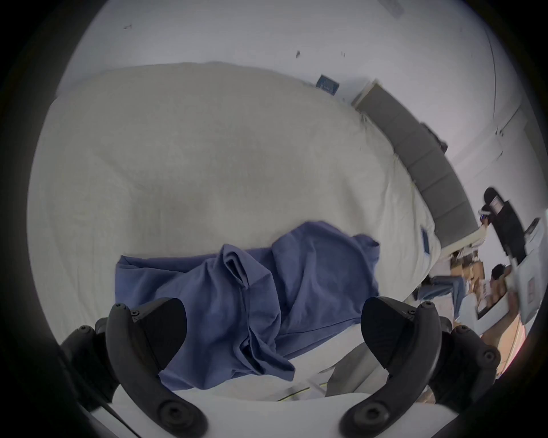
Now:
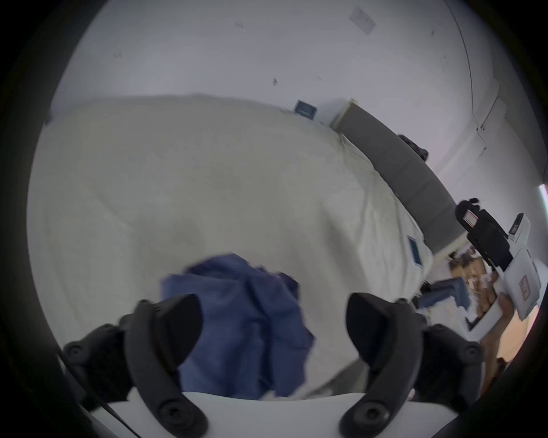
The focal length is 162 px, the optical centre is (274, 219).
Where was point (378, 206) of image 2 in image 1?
[396, 191]
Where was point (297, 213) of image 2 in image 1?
[323, 186]
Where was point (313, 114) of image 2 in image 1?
[335, 90]
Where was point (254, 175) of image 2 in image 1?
[279, 143]
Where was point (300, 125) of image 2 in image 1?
[322, 98]
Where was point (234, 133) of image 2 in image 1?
[256, 100]
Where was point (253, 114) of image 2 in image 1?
[275, 83]
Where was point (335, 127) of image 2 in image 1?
[357, 106]
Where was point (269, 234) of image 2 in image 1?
[296, 206]
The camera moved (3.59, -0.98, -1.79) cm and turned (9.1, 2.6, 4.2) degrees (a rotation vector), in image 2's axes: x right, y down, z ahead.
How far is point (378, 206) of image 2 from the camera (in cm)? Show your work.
Same point in image 1: (396, 191)
Lens distortion: too large to triangulate
Estimated depth ≈ 61.7 cm
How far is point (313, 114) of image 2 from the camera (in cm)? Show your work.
Same point in image 1: (335, 90)
Lens distortion: too large to triangulate
Estimated depth ≈ 106.5 cm
